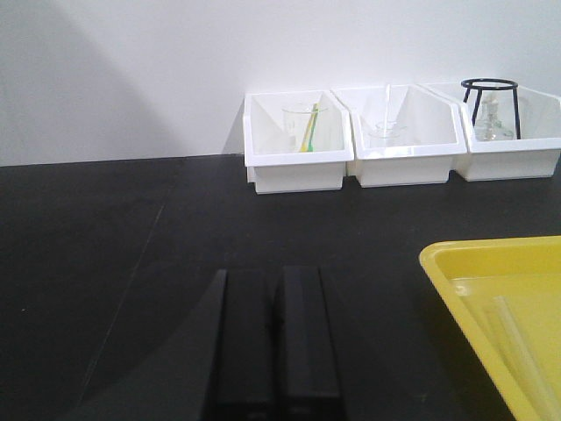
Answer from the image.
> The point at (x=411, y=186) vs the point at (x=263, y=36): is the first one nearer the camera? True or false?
True.
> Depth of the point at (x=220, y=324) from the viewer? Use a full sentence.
The photo places the point at (x=220, y=324) at a depth of 8.9 cm.
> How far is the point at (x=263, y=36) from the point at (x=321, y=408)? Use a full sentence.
A straight line from the point at (x=263, y=36) to the point at (x=321, y=408) would be 75.0 cm long.
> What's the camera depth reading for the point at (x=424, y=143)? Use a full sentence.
Looking through the camera, the point at (x=424, y=143) is about 70.4 cm away.
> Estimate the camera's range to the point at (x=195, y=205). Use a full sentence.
Seen from the camera, the point at (x=195, y=205) lies at a depth of 62.0 cm.
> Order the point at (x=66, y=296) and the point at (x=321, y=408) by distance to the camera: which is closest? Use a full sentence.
Of the point at (x=321, y=408) and the point at (x=66, y=296), the one nearer the lens is the point at (x=321, y=408).
